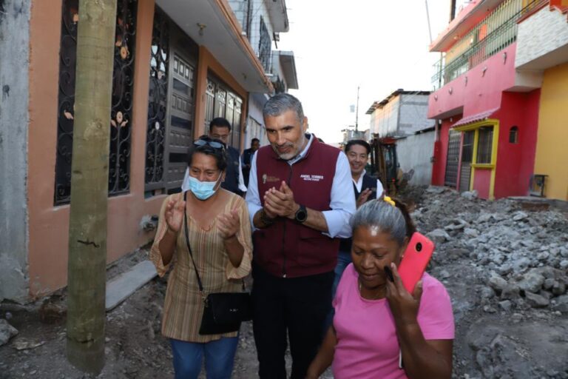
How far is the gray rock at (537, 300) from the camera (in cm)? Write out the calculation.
Edges: (525, 298), (549, 304)
True span ≈ 27.7 cm
Apparent span = sqrt((549 - 525)^2 + (304 - 298)^2) = 25 px
Focal length ≈ 420 px
Depth = focal length * true span / apparent span = 420 * 27.7 / 25 = 465.4 cm
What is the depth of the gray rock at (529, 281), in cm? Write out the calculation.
Edges: (519, 281), (540, 289)
True span ≈ 27.0 cm
Apparent span = sqrt((540 - 519)^2 + (289 - 281)^2) = 22 px
Depth = focal length * true span / apparent span = 420 * 27.0 / 22 = 515.5 cm
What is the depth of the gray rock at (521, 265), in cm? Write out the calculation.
Edges: (513, 270), (530, 261)
True span ≈ 27.1 cm
Apparent span = sqrt((530 - 513)^2 + (270 - 261)^2) = 19 px
Depth = focal length * true span / apparent span = 420 * 27.1 / 19 = 599.1 cm
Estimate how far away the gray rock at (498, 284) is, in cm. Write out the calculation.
Edges: (489, 277), (503, 289)
True span ≈ 22.7 cm
Apparent span = sqrt((503 - 489)^2 + (289 - 277)^2) = 18 px
Depth = focal length * true span / apparent span = 420 * 22.7 / 18 = 529.7 cm
